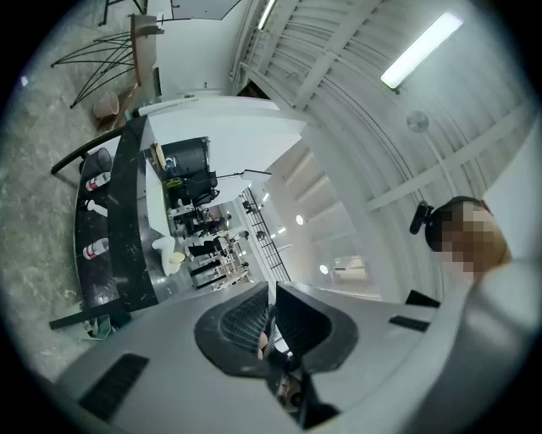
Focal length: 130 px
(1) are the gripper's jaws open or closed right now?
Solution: mostly closed, with a small gap
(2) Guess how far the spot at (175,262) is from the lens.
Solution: 0.47 m
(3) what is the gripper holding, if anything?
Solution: it doesn't look like the gripper is holding anything.
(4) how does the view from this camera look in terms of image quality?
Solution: wide fisheye view with dark corners, a bit soft
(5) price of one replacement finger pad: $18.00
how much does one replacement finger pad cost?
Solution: one replacement finger pad costs $18.00.
